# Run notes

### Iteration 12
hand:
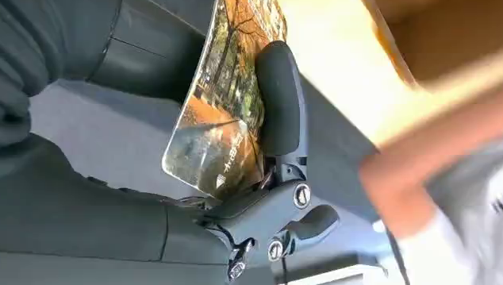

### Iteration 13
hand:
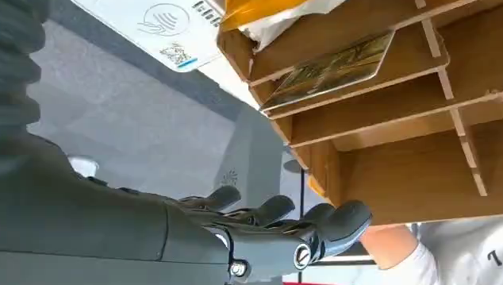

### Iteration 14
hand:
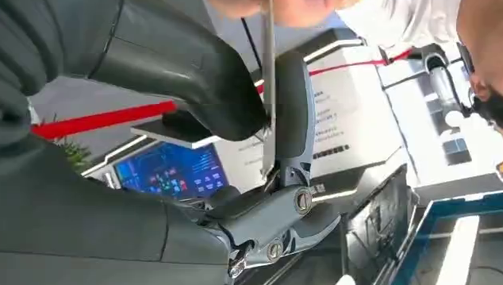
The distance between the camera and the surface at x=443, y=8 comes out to 24 in.
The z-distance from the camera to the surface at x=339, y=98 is 192 in.
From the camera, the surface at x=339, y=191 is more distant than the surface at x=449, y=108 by 145 in.
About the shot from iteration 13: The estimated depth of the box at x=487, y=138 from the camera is 9 in.
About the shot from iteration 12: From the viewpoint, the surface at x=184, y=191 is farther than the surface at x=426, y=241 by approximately 75 in.
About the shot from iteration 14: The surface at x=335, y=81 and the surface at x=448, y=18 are 172 in apart.
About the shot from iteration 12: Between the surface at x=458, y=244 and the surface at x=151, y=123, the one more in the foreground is the surface at x=458, y=244.
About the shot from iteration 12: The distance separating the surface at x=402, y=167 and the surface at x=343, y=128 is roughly 59 in.
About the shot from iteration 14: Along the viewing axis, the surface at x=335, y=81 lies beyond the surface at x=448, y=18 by 167 in.
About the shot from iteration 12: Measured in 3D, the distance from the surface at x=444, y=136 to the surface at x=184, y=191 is 86 in.
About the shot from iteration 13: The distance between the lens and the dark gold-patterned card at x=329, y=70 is 6 in.
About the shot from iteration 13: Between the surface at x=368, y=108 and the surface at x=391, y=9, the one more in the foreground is the surface at x=391, y=9.
